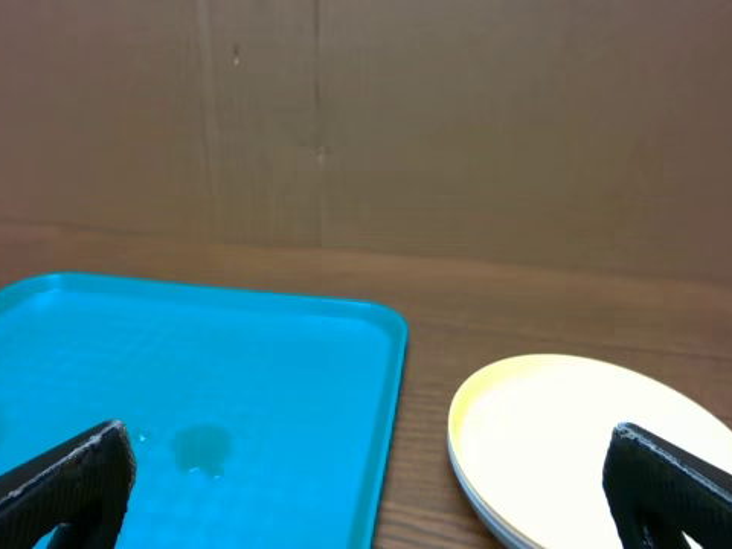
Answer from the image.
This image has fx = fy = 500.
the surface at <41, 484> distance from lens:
7.0 centimeters.
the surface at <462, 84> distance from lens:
54.7 centimeters.
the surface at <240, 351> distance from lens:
43.5 centimeters.
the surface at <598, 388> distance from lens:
36.8 centimeters.
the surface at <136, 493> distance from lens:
29.8 centimeters.
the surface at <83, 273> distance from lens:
53.5 centimeters.
